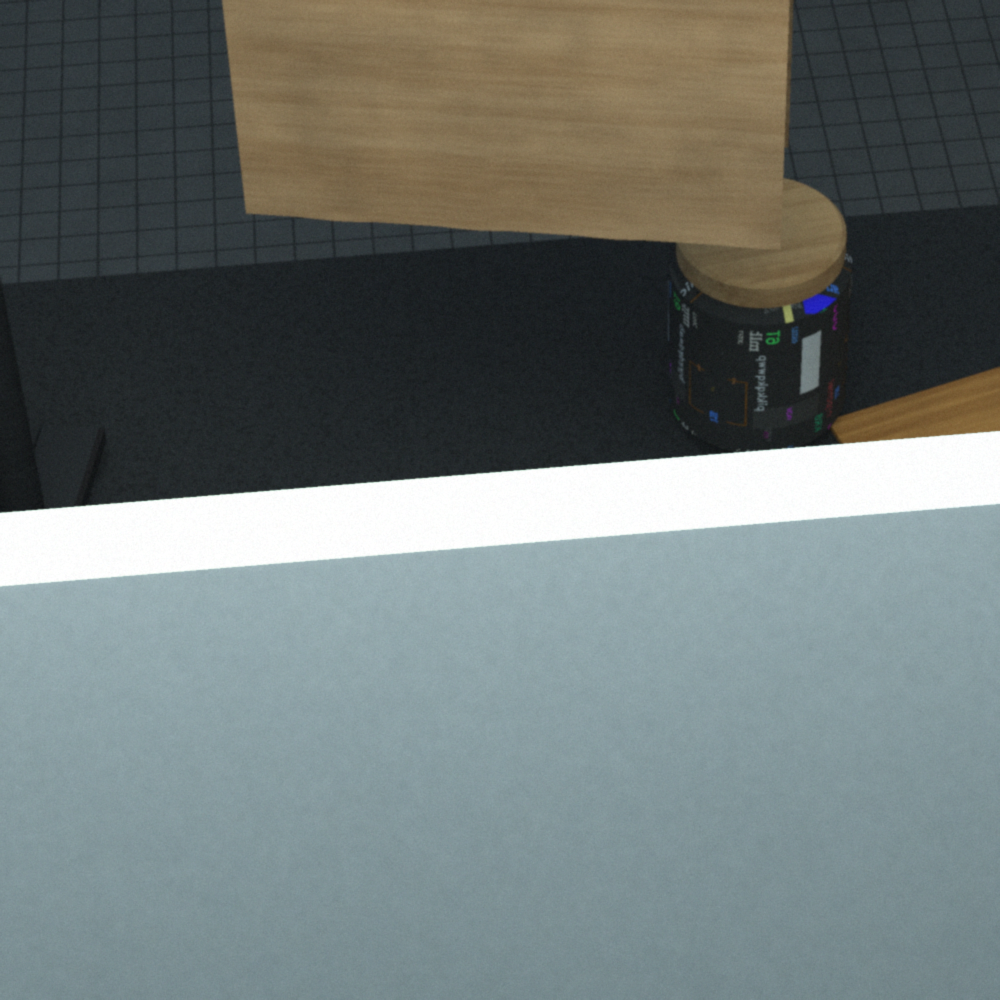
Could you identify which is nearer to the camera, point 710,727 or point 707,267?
point 710,727

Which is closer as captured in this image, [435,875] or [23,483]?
[435,875]

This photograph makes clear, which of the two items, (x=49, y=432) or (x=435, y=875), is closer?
(x=435, y=875)

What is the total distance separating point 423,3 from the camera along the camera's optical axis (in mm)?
1204

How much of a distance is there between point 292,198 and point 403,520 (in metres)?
0.618

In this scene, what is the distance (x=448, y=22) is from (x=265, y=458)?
1.191ft

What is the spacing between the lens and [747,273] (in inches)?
56.68

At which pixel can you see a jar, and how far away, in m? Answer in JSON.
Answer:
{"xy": [763, 331], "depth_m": 1.449}

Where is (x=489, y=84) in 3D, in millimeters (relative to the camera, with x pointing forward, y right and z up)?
(1226, -4, 153)

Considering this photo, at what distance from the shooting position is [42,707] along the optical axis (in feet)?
2.277

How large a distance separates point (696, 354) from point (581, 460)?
80 millimetres

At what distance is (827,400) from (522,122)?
12.25 inches

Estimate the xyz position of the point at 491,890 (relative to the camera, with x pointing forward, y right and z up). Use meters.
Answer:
(0.751, -0.002, -0.088)

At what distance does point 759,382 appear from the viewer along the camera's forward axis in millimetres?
1471

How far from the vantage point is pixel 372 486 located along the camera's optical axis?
2.238 ft

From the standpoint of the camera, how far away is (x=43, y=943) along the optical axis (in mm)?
752

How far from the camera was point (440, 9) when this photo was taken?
1.205 meters

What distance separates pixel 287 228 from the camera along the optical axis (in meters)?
2.620
